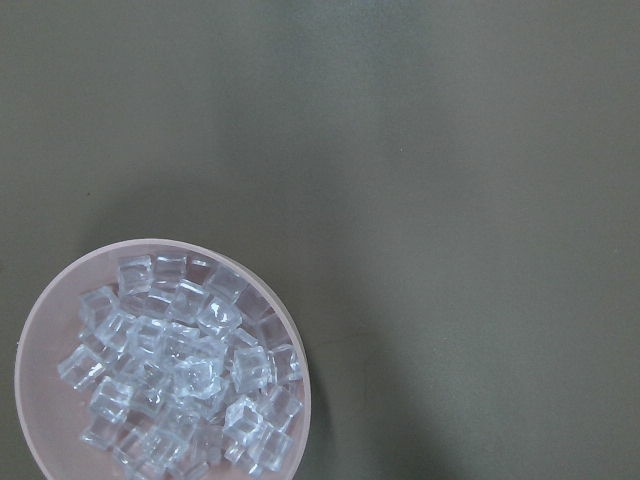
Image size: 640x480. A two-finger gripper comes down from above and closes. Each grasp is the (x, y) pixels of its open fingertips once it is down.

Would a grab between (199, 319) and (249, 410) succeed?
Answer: No

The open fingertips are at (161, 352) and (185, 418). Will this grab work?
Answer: No

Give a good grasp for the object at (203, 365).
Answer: [[176, 332], [227, 421]]

